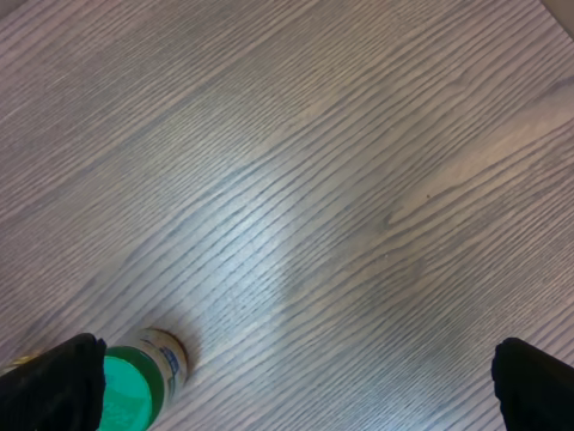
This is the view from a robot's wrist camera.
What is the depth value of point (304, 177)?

~36.0 centimeters

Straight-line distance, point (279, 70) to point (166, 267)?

~21.2 centimeters

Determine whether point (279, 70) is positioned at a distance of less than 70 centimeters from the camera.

yes

